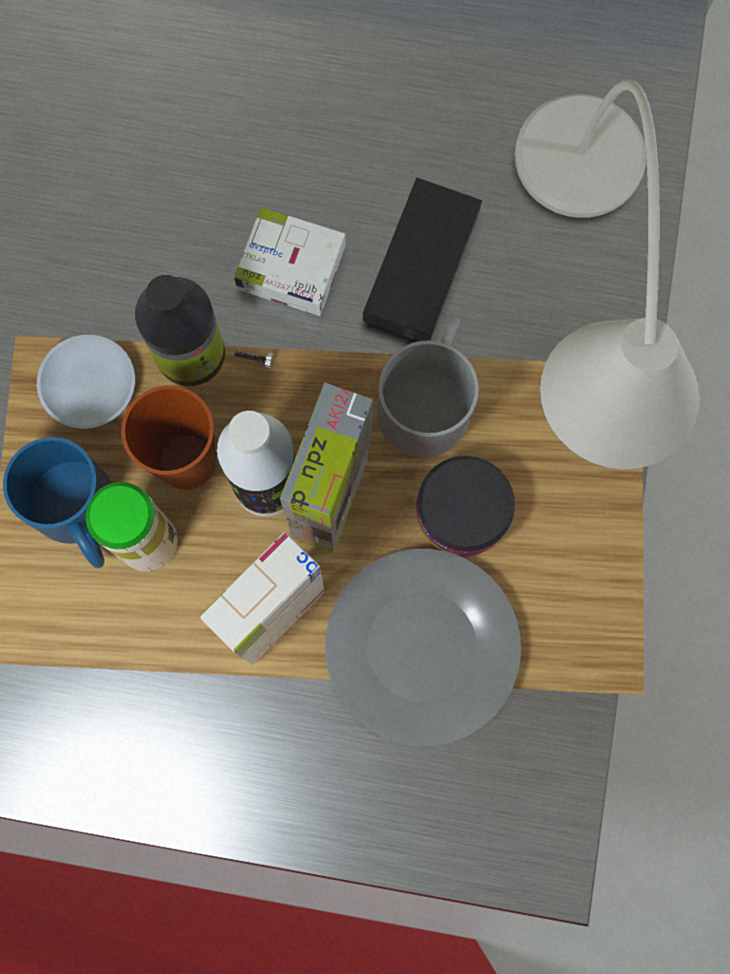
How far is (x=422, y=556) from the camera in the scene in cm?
101.1

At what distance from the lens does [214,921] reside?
4.794 feet

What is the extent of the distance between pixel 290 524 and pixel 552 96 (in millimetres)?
504

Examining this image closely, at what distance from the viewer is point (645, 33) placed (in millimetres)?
1135

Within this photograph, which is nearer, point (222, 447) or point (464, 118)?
point (222, 447)

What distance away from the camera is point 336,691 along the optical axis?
985mm

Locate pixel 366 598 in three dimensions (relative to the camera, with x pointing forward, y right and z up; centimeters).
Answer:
(100.6, 0.1, -9.7)

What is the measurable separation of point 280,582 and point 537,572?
0.28 metres

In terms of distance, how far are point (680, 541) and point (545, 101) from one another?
90.0 centimetres

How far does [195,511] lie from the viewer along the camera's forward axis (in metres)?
1.03

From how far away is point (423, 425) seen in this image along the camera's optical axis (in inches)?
41.16

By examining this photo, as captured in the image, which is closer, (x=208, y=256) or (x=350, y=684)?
(x=350, y=684)

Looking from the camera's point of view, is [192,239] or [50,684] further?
[192,239]

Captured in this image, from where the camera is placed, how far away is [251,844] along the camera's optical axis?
972mm

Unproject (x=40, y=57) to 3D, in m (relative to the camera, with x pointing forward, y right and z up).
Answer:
(1.122, -0.315, 0.417)

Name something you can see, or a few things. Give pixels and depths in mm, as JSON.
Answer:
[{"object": "box", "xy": [422, 261], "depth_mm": 1057}, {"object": "plate", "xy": [423, 647], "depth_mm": 1004}]

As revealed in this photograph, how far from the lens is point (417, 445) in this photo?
100.3 cm

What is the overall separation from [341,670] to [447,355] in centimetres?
28.6
